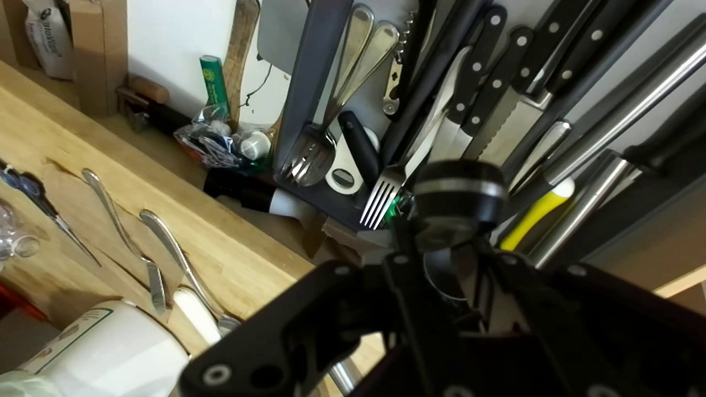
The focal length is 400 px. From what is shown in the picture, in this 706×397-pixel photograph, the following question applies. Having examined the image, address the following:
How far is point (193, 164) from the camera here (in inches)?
22.61

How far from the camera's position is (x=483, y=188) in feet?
0.445

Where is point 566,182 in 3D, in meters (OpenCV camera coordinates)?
(0.195, -0.016, 0.374)

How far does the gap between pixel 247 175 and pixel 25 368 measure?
13.27 inches

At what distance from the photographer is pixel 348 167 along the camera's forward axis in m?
0.482

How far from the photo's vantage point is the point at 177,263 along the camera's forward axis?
1.346 feet

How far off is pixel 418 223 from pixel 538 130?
0.270 metres

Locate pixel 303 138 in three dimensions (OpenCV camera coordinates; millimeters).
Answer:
(-61, -71, 469)

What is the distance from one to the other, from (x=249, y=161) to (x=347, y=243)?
0.160 m

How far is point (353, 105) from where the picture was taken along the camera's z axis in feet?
1.432

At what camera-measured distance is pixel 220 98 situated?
50.1 cm

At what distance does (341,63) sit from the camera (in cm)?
40.7

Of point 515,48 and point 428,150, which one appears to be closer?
point 515,48

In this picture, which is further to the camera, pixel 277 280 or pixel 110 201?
pixel 110 201

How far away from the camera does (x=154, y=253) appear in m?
0.427

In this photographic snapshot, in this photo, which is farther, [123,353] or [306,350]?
[123,353]

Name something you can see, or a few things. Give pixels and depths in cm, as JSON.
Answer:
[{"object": "fork", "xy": [388, 181], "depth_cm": 43.8}]

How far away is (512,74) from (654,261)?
0.644ft
